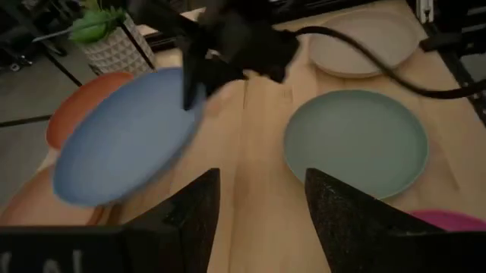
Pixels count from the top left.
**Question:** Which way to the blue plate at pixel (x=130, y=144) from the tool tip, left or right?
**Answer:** Left

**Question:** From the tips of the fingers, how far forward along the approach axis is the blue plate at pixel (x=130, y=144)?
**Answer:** Approximately 179 millimeters

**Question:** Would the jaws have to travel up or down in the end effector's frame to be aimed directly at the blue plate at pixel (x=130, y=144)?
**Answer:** Down

